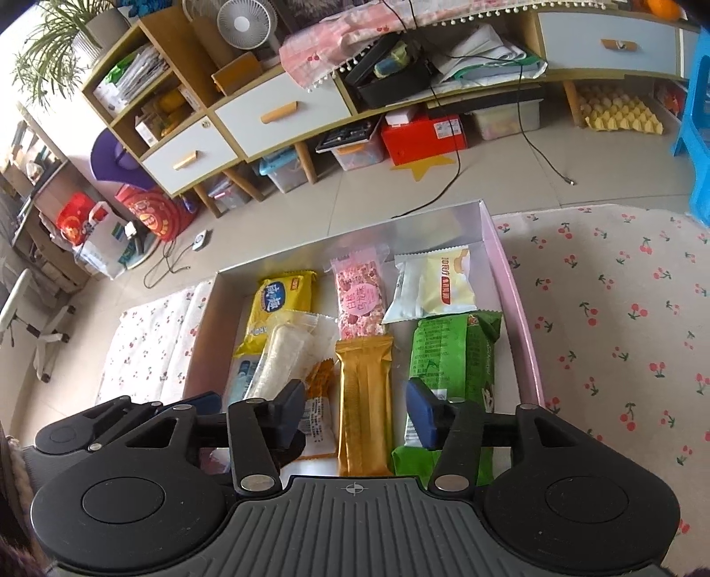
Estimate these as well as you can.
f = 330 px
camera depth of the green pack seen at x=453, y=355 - 17.1 cm
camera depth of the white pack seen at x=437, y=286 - 22.4 cm
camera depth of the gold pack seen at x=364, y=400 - 20.1 cm
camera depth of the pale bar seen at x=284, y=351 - 22.9 cm
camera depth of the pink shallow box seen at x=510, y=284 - 18.4 cm
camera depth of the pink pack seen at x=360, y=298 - 24.1 cm
